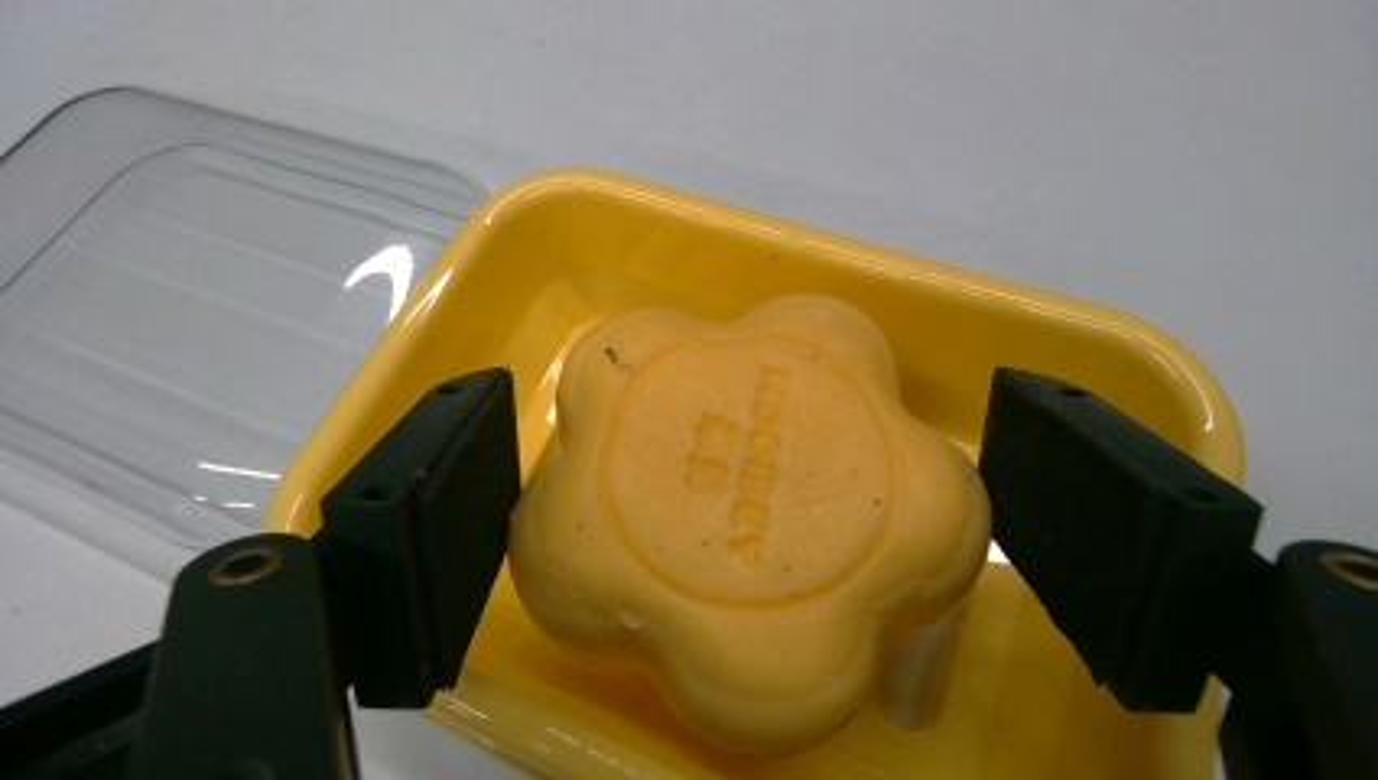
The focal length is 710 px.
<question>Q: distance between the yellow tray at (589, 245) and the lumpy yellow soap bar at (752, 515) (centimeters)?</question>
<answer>7 centimeters</answer>
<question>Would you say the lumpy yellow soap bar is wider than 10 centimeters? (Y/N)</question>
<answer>N</answer>
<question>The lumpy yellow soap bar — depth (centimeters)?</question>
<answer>9 centimeters</answer>
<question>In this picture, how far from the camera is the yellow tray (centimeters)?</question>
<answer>14 centimeters</answer>
